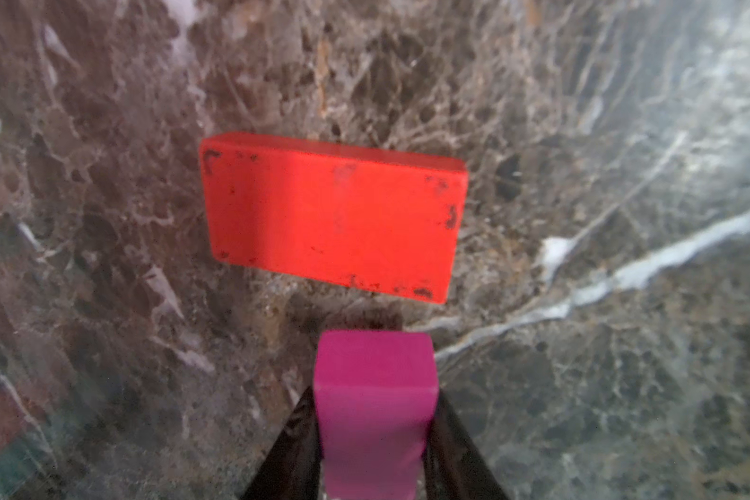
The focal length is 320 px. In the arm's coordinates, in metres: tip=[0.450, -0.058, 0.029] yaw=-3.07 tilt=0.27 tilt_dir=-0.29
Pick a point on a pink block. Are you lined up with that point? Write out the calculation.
Pink block: pixel (377, 376)
Where the gripper would land: (371, 401)
Gap right in the image ≈ 0.005 m
Gap up in the image ≈ 0.022 m
Image right, in the arm's axes = (cos(yaw), sin(yaw)) = (cos(-3.07), sin(-3.07)) = (-0.997, -0.072)
Image up, in the arm's axes = (-sin(yaw), cos(yaw)) = (0.072, -0.997)
Move = gap right · image right + gap up · image up = 0.005 · (-0.997, -0.072) + 0.022 · (0.072, -0.997) = (-0.003, -0.022) m
Target = tip + move = (0.450, -0.058) + (-0.003, -0.022) = (0.447, -0.080) m
Distance to move = √((-0.003)² + (-0.022)²) = 0.022 m
Lined up (within 0.02 m)? 0.022 ≥ 0.02, so no
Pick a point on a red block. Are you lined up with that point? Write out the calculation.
Red block: pixel (342, 214)
Where the gripper would land: (371, 401)
Gap right in the image ≈ -0.006 m
Gap up in the image ≈ 0.057 m
Image right, in the arm's axes = (cos(yaw), sin(yaw)) = (cos(-3.07), sin(-3.07)) = (-0.997, -0.072)
Image up, in the arm's axes = (-sin(yaw), cos(yaw)) = (0.072, -0.997)
Move = gap right · image right + gap up · image up = -0.006 · (-0.997, -0.072) + 0.057 · (0.072, -0.997) = (0.010, -0.056) m
Target = tip + move = (0.450, -0.058) + (0.010, -0.056) = (0.460, -0.114) m
Distance to move = √(0.010² + (-0.056)²) = 0.057 m
Lined up (within 0.02 m)? 0.057 ≥ 0.02, so no
